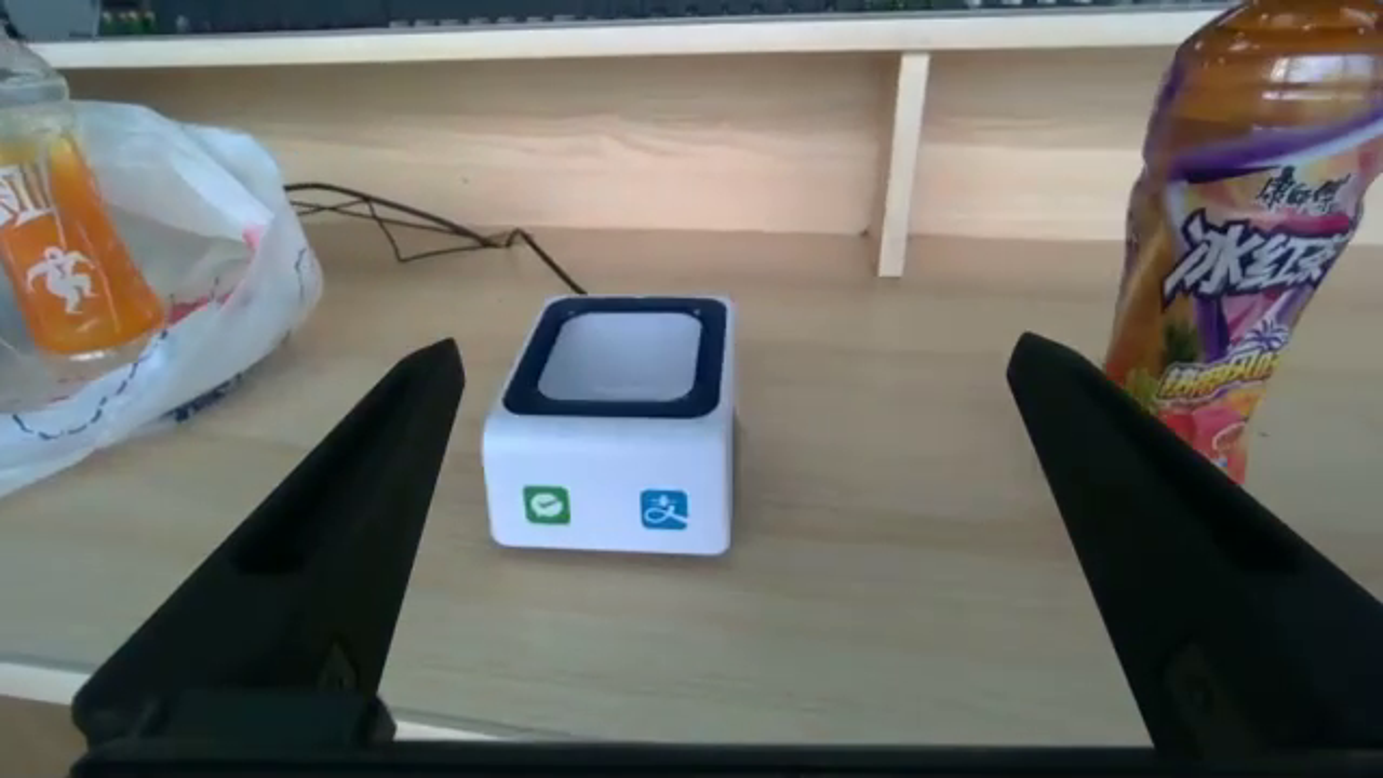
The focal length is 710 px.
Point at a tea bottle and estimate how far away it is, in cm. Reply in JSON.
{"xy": [1234, 247], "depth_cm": 22.7}
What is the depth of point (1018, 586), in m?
0.277
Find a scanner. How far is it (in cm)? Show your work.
Location: (612, 428)
Edges: (485, 422), (733, 427)
Span in the image = sqrt((733 - 485)**2 + (427 - 422)**2) = 248 px
True span ~ 9.5 cm
Distance = focal length * true span / span in the image = 710 * 9.5 / 248 = 27.2 cm
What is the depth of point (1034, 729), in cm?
22.8
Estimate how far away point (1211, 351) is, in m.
0.245
